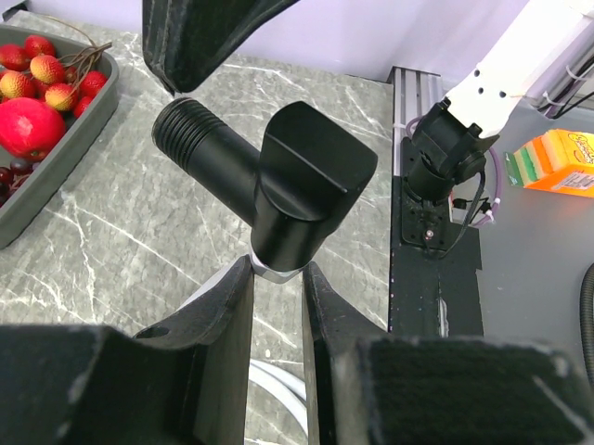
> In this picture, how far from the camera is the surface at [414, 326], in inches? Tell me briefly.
From the viewpoint of this photo, the surface at [414, 326] is 17.0 inches away.
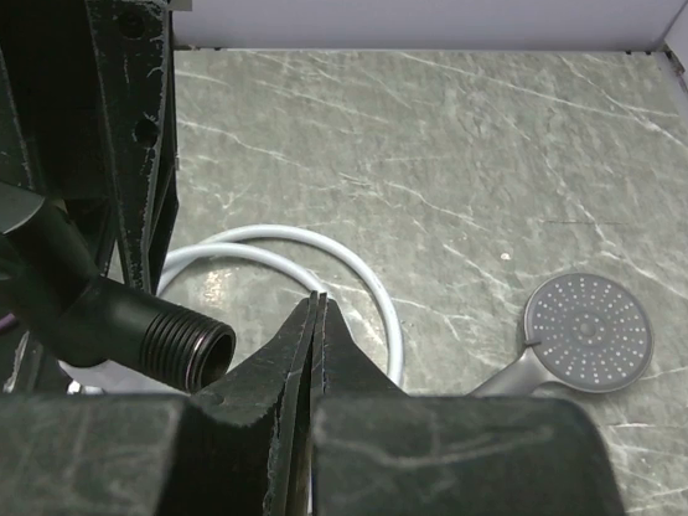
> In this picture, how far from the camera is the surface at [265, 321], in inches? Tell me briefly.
From the viewpoint of this photo, the surface at [265, 321] is 19.6 inches away.
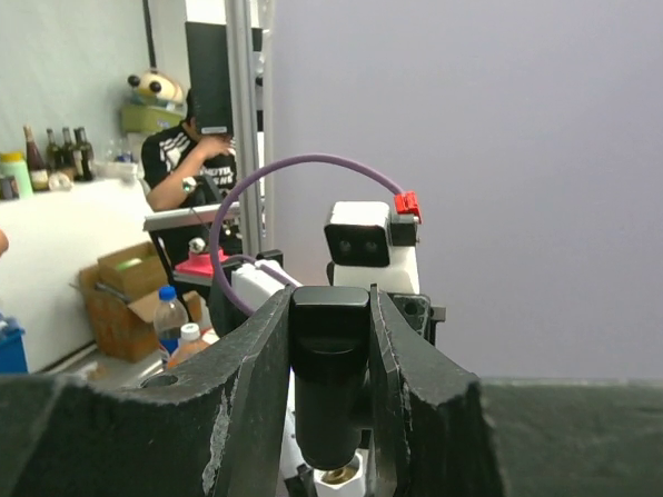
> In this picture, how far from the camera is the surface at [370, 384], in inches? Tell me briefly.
From the viewpoint of this photo, the surface at [370, 384] is 5.2 inches away.
